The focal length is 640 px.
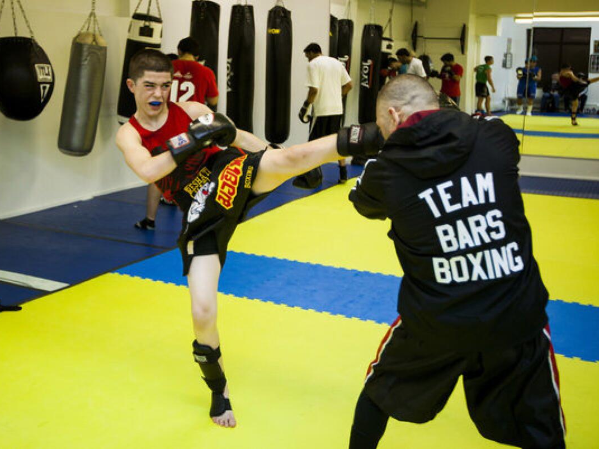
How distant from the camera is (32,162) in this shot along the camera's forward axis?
555cm

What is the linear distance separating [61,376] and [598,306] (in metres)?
2.88

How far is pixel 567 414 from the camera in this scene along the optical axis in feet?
8.21

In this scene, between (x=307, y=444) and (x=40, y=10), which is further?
(x=40, y=10)

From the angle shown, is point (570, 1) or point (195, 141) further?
point (570, 1)

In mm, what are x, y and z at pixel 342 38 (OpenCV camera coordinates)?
(543, -2347, 8108)

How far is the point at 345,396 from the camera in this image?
8.71 ft

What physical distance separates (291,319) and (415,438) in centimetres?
119

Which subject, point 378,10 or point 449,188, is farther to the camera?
point 378,10

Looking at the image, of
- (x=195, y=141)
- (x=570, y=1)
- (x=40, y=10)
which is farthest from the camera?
(x=570, y=1)

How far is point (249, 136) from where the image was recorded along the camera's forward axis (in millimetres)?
2669

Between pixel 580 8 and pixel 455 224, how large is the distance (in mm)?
7422

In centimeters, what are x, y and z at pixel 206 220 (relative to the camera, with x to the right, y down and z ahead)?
(-35, -2, 240)

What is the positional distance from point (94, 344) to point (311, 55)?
4.51m

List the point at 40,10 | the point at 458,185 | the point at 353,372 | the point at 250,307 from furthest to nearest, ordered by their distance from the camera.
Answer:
the point at 40,10 → the point at 250,307 → the point at 353,372 → the point at 458,185

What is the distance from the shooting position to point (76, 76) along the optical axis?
528cm

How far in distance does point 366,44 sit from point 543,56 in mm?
2138

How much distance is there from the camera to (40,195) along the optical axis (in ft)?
18.7

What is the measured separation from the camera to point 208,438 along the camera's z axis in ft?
7.66

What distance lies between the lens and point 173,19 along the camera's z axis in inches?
264

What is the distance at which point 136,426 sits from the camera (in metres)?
2.40

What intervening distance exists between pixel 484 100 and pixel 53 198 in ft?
18.4

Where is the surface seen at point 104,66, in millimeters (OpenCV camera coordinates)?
(-1645, -1338, 5443)
